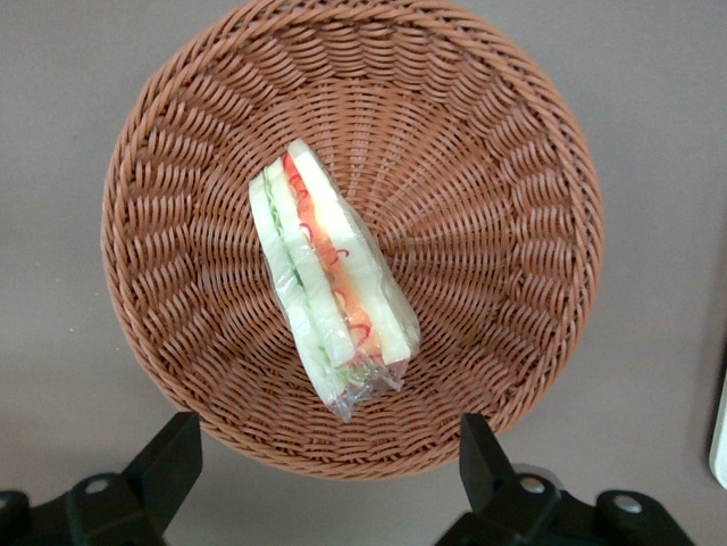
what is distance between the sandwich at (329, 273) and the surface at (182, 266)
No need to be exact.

13 centimeters

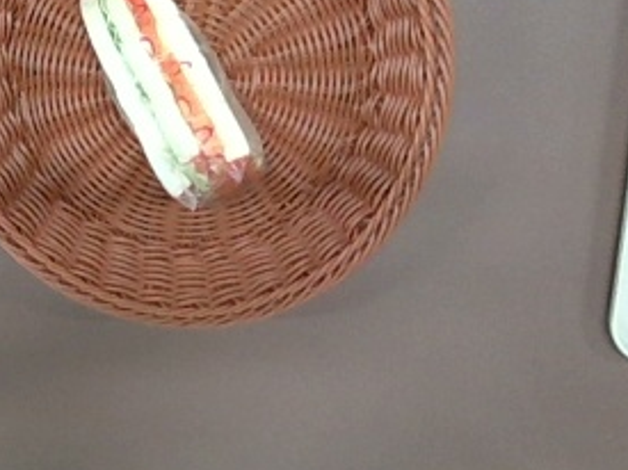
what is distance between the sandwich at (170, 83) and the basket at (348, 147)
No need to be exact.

14 centimeters

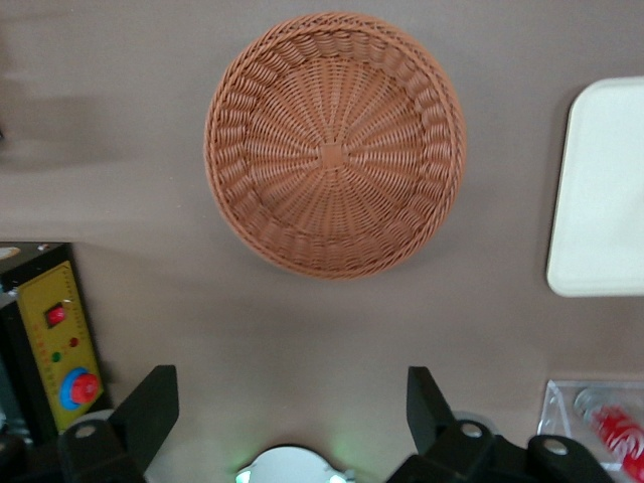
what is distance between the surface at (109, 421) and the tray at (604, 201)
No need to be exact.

56 centimeters

